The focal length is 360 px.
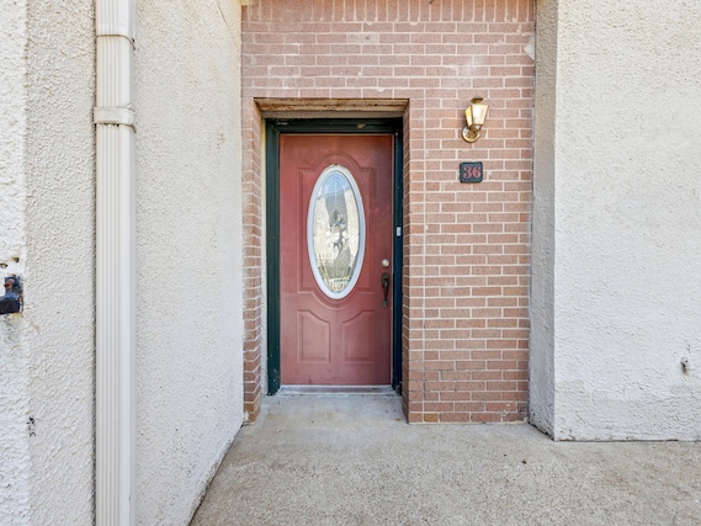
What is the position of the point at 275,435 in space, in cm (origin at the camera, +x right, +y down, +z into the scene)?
(-54, 124, 259)

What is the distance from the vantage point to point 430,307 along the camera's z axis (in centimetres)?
272

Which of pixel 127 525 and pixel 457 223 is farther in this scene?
pixel 457 223

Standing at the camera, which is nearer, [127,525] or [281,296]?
[127,525]

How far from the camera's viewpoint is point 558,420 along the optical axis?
2.51 meters

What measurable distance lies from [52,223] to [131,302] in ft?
1.16

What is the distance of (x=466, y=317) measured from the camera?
273cm

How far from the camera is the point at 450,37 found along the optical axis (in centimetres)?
267

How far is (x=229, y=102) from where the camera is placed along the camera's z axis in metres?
2.46

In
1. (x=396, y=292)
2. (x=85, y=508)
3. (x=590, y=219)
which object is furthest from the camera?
(x=396, y=292)

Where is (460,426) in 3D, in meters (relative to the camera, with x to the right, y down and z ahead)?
(0.82, 1.23, 2.70)

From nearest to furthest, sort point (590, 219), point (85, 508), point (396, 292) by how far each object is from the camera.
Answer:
point (85, 508) → point (590, 219) → point (396, 292)

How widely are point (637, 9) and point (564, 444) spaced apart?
2.99 metres

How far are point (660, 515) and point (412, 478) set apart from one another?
1.27 m

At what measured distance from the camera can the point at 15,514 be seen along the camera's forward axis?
35.7 inches

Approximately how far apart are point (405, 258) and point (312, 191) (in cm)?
107

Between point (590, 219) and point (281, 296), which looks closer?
point (590, 219)

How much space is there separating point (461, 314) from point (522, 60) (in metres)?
1.93

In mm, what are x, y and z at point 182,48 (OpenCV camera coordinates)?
(-824, -1056, 1787)

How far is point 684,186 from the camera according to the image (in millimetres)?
2471

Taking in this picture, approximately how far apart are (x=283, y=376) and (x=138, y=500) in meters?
1.88

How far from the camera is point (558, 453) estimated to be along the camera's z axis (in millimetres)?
2357

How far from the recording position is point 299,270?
130 inches
